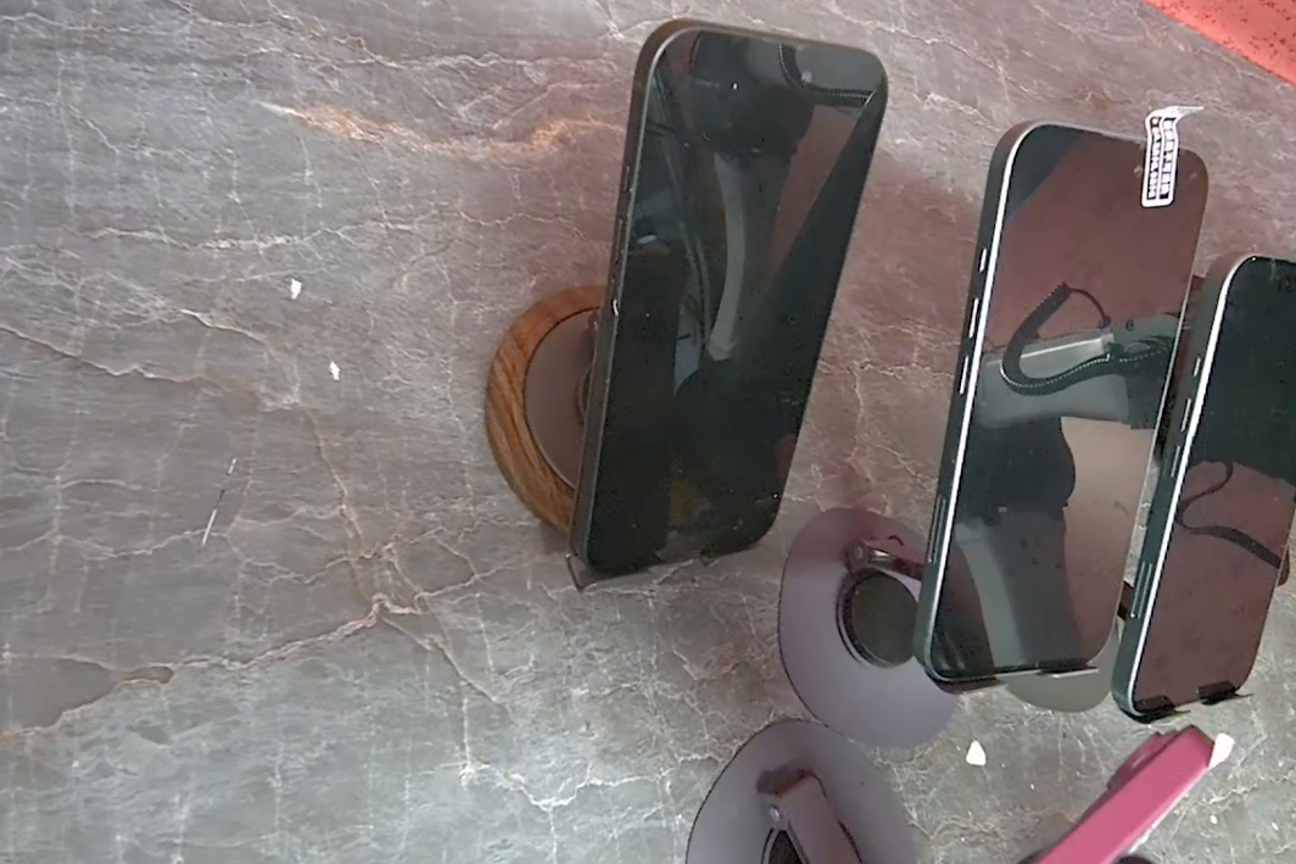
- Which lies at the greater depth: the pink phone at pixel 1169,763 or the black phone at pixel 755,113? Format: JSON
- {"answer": "black phone"}
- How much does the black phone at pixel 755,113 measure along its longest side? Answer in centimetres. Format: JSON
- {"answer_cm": 14.4}
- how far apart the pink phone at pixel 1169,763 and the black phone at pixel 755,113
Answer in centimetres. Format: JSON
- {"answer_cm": 16.0}
